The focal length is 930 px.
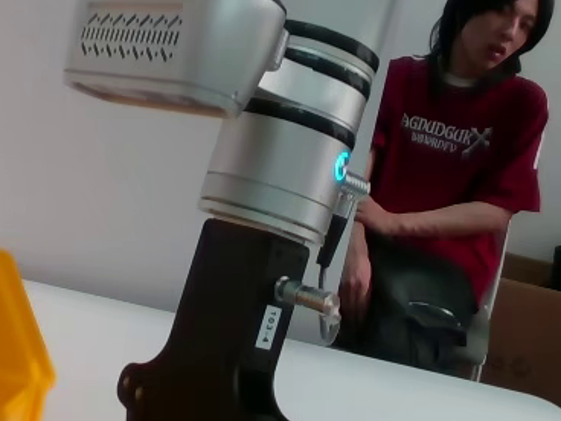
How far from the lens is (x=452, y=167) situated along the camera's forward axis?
2.102 meters

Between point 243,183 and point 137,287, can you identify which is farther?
point 137,287

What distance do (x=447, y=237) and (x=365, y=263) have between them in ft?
0.710

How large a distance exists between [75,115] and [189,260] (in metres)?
0.156

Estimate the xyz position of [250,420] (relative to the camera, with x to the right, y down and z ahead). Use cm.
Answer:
(-1.1, 7.7, 34.1)

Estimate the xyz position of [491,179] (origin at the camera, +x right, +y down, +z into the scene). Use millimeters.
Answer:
(469, -69, 2082)

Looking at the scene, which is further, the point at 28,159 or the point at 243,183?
the point at 28,159

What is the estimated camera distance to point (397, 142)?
214.9 cm

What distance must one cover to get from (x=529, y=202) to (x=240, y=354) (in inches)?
71.54

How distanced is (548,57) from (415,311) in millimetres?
1240

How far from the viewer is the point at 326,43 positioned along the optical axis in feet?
1.166

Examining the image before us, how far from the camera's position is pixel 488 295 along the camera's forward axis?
2156 millimetres

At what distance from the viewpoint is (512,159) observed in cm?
206.5

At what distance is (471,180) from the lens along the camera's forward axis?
2112mm

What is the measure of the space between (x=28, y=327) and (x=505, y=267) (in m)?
2.648

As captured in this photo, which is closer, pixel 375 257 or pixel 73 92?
pixel 73 92

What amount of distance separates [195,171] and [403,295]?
48.09 inches

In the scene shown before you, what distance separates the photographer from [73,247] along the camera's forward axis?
2.626 feet

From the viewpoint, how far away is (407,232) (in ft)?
6.907

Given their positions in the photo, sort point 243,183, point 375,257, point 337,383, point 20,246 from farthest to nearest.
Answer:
point 375,257, point 20,246, point 337,383, point 243,183

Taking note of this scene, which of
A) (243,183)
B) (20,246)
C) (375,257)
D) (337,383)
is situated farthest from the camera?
(375,257)

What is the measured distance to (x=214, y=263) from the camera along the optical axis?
0.359m

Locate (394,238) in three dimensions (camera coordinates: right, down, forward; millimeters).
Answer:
(259, 64, 2119)
